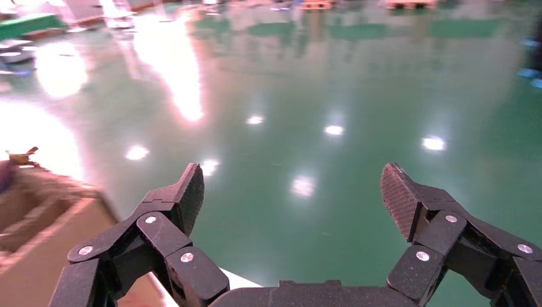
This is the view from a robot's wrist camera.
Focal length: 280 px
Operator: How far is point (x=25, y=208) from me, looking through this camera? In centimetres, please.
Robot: 42.8
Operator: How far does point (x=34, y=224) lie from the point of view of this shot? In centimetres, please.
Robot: 37.1
